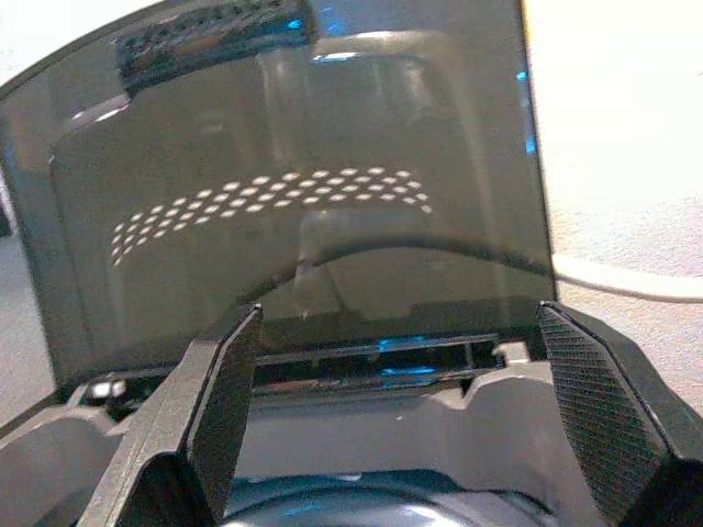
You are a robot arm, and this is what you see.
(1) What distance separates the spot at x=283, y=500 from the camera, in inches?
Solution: 15.9 in
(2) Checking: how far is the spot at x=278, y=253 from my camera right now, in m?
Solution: 0.346 m
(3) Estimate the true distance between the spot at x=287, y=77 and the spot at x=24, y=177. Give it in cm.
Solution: 23.8 cm
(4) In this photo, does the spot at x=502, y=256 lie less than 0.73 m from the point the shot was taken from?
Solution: yes
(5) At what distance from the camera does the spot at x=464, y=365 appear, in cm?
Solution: 30.3 cm
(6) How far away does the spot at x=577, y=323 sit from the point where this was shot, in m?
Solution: 0.094 m
